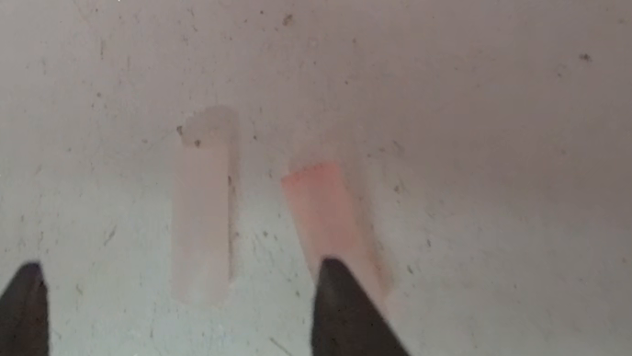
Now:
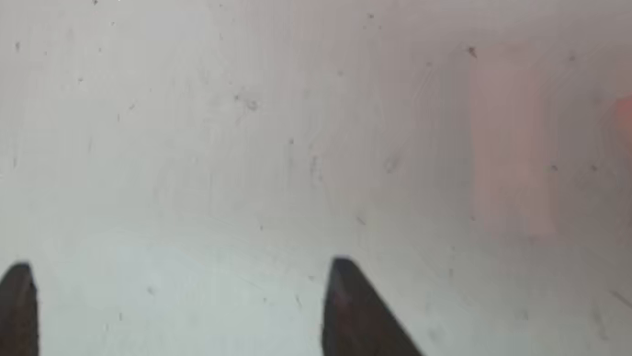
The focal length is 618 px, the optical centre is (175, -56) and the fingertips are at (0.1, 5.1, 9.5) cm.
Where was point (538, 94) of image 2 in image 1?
[228, 169]
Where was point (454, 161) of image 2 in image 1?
[159, 231]
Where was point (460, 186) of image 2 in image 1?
[162, 254]
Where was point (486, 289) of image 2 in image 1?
[178, 345]
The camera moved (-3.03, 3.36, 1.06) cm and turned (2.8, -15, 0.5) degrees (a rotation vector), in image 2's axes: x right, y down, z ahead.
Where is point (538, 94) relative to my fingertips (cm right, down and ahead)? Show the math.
In image 1: (228, 169)
Lens distortion: small
Corrected for the turn = (228, 169) rotated by (-2.8, 15, -0.5) degrees = (404, 218)
Shift in x = 404 − 538 = -134 px
Pixels from centre = 404 − 175 = 229 px
Depth = (focal length × move right − pixels from centre × move ahead) ÷ shift = (618 × (-3.03) − 229 × 1.06) ÷ (-134) = (-1872.54 − 242.74) ÷ (-134) = -2115.28 ÷ (-134) = 15.8 cm
Right of the camera ≈ 9.4 cm
Down from the camera ≈ 3.6 cm
Offset = (right, down, depth) − fingertips = (9.4, 3.6, 15.8) − (0.1, 5.1, 9.5) = (9.3, -1.5, 6.3) cm
Is that point where the fingertips would close? no
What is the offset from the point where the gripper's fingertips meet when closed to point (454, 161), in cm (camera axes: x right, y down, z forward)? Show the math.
In image 1: (159, 231)
Lens distortion: small
Corrected for the turn = (159, 231) rotated by (-2.8, 15, -0.5) degrees = (328, 277)
Shift in x = 328 − 454 = -126 px
Pixels from centre = 328 − 175 = 153 px
Depth = (focal length × move right − pixels from centre × move ahead) ÷ shift = (618 × (-3.03) − 153 × 1.06) ÷ (-126) = (-1872.54 − 162.18) ÷ (-126) = -2034.72 ÷ (-126) = 16.1 cm
Right of the camera ≈ 7.3 cm
Down from the camera ≈ 5.3 cm
Offset = (right, down, depth) − fingertips = (7.3, 5.3, 16.1) − (0.1, 5.1, 9.5) = (7.2, 0.2, 6.6) cm
Is that point where the fingertips would close? no
